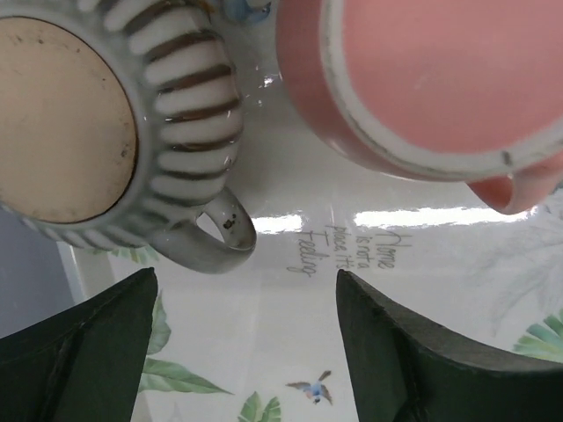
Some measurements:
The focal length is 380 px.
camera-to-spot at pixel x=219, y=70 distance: 11.6 cm
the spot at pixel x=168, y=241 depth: 12.9 cm
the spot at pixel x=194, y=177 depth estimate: 11.9 cm
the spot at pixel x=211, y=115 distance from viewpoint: 11.5 cm
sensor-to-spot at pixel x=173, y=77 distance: 10.4 cm
